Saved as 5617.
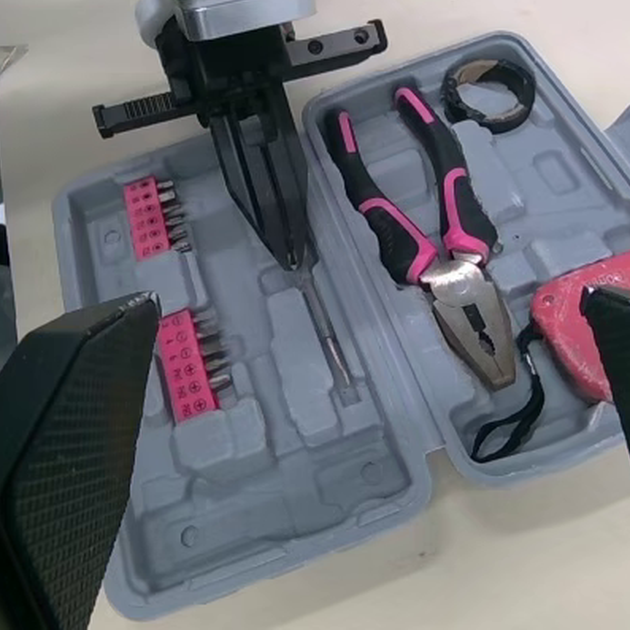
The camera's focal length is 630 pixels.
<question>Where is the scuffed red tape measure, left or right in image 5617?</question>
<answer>left</answer>
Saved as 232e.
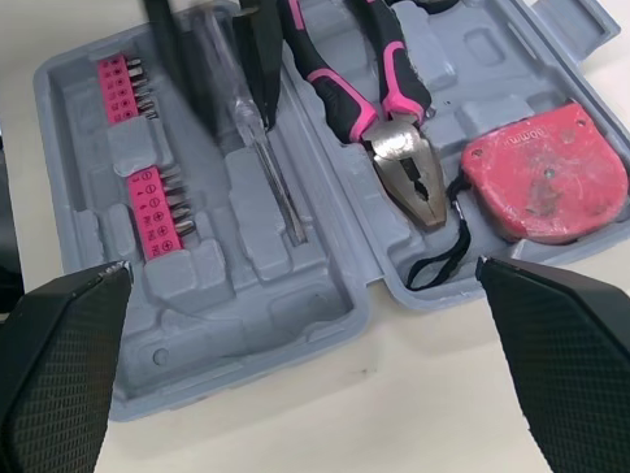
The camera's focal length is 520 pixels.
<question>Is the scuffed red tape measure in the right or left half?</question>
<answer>right</answer>
